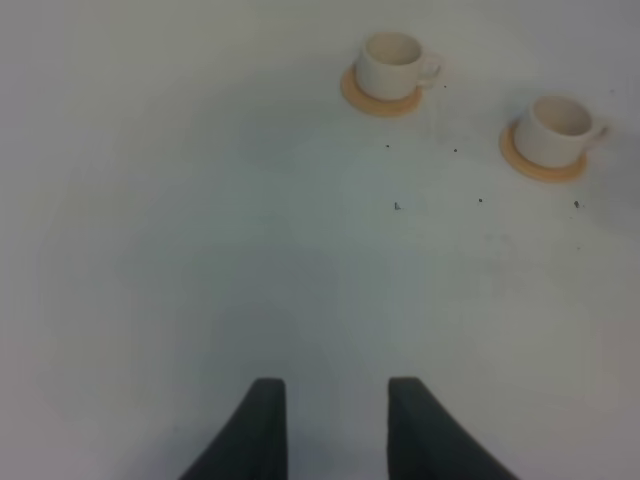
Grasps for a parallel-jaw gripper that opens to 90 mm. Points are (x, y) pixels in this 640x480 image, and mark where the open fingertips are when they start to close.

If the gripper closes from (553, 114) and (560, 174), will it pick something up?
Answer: Yes

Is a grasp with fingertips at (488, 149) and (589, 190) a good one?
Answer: No

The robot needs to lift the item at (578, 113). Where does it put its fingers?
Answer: [[503, 124], [600, 161]]

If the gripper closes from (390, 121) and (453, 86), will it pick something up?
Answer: No

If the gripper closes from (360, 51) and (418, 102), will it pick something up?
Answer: Yes

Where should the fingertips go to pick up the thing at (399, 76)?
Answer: [[344, 68], [432, 82]]

